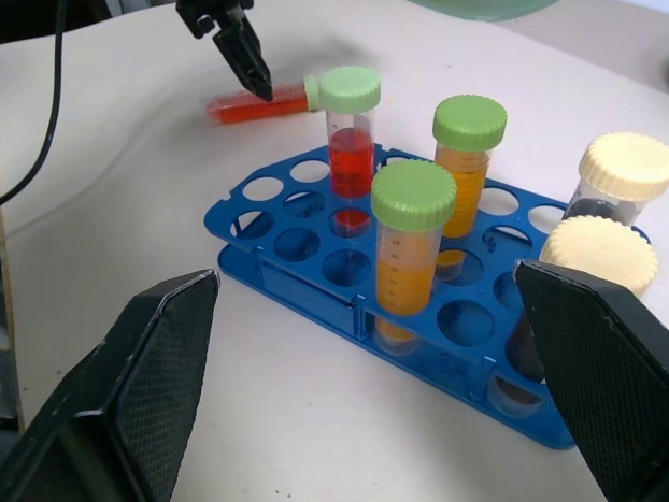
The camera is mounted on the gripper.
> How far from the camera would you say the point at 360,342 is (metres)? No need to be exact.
0.25 metres
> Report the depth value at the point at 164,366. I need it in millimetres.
69 millimetres
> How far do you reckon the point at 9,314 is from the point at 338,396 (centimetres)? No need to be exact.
23 centimetres
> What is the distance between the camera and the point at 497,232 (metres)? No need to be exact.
0.26 metres
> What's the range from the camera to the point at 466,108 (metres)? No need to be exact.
0.21 metres
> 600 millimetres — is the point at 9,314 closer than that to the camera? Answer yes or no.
yes
